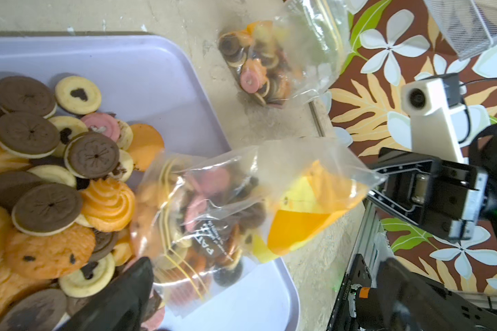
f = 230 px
the lilac tray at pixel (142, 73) left-right offset from the gripper axis:
5.2 inches left
the ziploc bag at pixel (285, 57) left-right offset from the gripper axis:
1.1 inches right
the ziploc bag at pixel (285, 57) up/down from approach axis (gripper frame):
1.6 inches up
fingers to the ziploc bag at pixel (285, 57) forward along the gripper's pointing direction:
11.5 inches
forward reach from fingertips to the lilac tray:
7.3 inches
